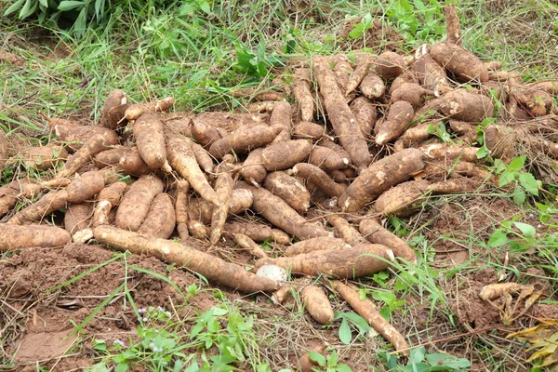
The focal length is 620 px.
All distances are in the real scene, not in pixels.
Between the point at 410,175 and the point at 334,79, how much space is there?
934mm

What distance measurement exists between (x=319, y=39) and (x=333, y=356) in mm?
3124

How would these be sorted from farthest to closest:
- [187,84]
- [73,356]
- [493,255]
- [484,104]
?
[187,84] > [484,104] > [493,255] > [73,356]

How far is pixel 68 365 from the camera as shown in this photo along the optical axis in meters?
2.30

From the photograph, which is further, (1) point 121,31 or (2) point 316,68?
(1) point 121,31

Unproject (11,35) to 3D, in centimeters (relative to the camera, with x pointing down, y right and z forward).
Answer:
(-127, -226, 520)

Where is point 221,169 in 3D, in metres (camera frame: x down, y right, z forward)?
(-0.09, -0.32, 3.43)

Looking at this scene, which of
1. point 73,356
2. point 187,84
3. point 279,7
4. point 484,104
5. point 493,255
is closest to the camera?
point 73,356

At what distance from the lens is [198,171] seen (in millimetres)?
3332

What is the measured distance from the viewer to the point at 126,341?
2.39 m

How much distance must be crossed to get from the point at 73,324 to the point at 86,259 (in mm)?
366

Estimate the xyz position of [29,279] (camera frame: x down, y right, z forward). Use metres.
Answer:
(0.40, -1.06, 2.62)

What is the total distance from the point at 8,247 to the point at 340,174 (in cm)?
179

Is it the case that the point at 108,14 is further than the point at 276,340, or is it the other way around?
the point at 108,14

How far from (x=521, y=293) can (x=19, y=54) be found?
14.0 ft

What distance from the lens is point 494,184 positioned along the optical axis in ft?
10.9

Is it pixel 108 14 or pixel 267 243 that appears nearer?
pixel 267 243

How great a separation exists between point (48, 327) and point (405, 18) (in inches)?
138

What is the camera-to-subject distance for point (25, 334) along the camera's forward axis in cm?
246

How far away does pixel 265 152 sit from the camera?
3.42 m

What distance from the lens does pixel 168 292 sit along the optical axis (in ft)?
8.68

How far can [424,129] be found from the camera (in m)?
3.55

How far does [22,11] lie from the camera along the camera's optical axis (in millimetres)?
5090
